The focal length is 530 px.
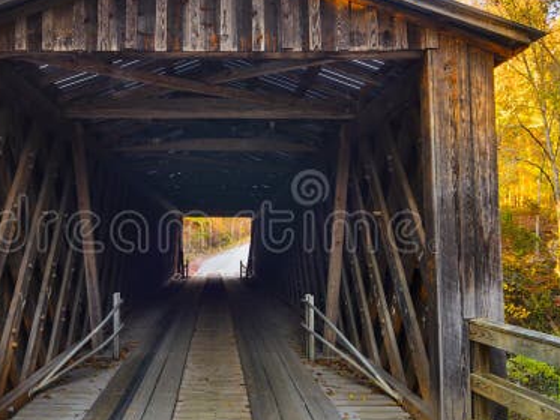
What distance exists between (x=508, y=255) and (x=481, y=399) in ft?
44.1

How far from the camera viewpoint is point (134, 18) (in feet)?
13.3

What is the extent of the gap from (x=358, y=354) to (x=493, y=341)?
1.99 meters

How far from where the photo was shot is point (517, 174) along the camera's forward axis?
18033mm

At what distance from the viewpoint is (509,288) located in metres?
16.0

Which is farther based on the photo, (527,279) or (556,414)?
(527,279)

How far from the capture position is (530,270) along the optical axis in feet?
53.0

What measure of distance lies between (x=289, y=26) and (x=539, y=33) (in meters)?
1.86

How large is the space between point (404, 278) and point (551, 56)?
37.6 ft

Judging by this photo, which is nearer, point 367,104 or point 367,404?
point 367,404

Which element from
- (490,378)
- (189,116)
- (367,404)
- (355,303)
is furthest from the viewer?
(355,303)

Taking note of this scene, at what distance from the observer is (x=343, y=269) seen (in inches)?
308

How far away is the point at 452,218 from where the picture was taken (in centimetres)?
425

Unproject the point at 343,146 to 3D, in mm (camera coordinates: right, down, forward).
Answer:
(783, -837, 7044)

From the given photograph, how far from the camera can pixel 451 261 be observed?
166 inches

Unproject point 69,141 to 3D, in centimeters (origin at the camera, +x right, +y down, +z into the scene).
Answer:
(-274, -89, 654)

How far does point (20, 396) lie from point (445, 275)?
12.2 feet

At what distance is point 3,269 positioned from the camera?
14.7 feet

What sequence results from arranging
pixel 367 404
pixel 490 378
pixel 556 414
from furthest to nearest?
pixel 367 404, pixel 490 378, pixel 556 414

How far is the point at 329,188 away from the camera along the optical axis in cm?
869

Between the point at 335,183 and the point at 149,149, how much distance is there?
295 cm

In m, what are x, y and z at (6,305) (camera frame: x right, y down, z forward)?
(-2.66, 0.93, 4.83)

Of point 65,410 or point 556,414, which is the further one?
point 65,410
